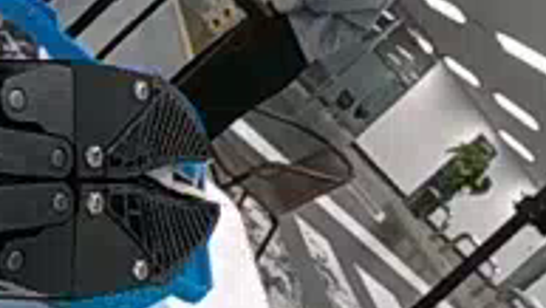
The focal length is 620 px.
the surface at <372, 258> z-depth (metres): 5.79
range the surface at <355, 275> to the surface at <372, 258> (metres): 0.99
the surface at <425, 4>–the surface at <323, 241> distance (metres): 3.88
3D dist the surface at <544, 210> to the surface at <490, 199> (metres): 5.12
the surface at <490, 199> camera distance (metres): 6.70
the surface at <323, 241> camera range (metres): 4.89
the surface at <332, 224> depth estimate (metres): 5.62
